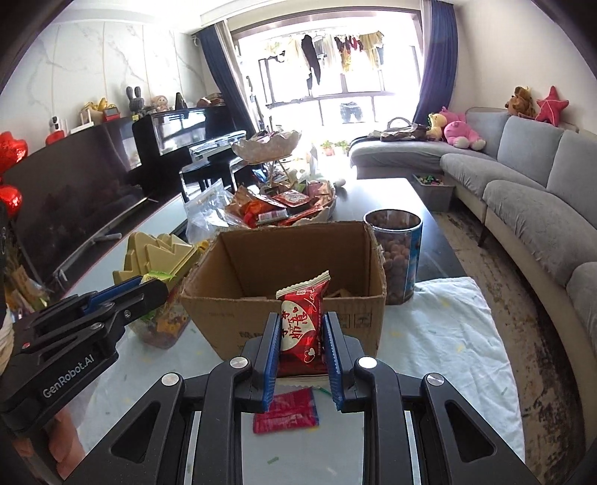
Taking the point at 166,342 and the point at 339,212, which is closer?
the point at 166,342

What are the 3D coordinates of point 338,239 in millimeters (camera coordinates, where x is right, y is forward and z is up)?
(53, 330, 26)

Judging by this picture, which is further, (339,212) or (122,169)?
(122,169)

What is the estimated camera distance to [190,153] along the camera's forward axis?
138.7 centimetres

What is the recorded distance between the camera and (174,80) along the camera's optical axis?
1642mm

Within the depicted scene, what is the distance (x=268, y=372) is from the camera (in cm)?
7.3

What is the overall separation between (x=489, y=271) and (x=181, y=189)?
2.073m

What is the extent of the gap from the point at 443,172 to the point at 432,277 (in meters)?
1.533

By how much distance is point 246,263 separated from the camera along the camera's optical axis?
0.380 meters

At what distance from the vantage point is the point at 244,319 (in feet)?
0.785

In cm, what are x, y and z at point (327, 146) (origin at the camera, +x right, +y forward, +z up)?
(43.3, 362.4, 189.5)

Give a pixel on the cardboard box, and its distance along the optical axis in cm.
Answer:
[224, 321], 24.8 cm

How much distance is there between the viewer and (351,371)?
0.239 ft

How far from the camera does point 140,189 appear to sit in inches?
61.10

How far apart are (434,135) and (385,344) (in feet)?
7.500

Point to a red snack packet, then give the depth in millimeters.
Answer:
[302, 321], 107 millimeters

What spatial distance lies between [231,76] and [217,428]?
9.669 feet

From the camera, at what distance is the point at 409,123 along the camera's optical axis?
268.9 centimetres
